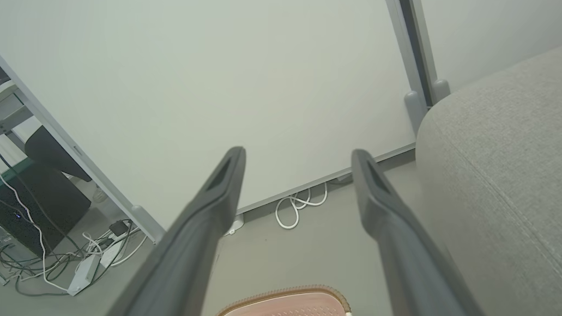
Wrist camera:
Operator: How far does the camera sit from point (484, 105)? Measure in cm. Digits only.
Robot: 33
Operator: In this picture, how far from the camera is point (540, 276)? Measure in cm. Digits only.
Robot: 19
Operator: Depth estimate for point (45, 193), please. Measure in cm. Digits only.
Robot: 173
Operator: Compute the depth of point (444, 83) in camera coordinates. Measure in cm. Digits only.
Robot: 67
